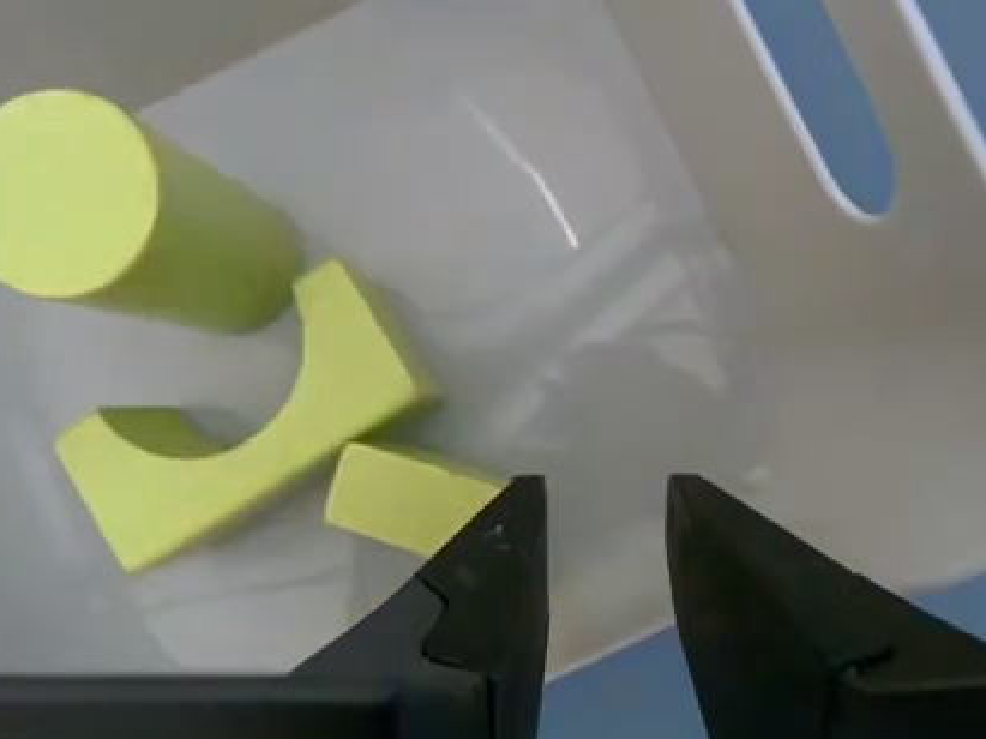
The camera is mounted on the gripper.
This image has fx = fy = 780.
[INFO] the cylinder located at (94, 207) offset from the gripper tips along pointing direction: 2 cm
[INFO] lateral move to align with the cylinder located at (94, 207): 8 cm left
